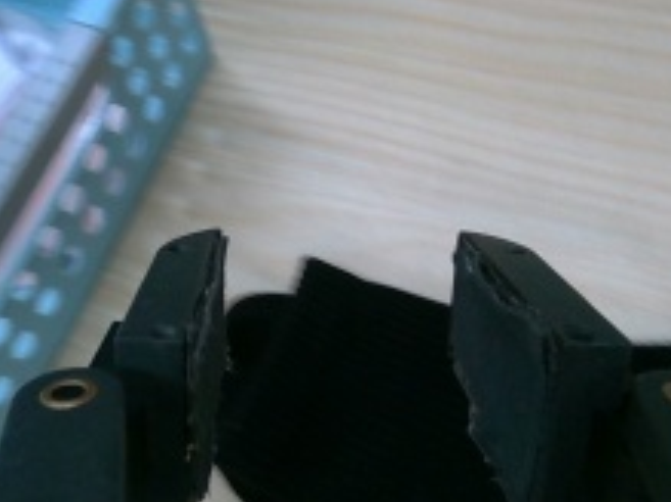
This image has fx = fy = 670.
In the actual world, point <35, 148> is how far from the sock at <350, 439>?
roughly 12.0cm
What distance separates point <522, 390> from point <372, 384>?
roughly 13.0cm
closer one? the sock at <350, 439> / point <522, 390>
point <522, 390>
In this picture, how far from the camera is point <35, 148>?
roughly 15.5cm
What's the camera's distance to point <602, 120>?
roughly 23.2cm
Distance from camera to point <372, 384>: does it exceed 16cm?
yes
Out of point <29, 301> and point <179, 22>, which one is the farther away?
point <179, 22>
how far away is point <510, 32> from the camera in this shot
roughly 25.1cm
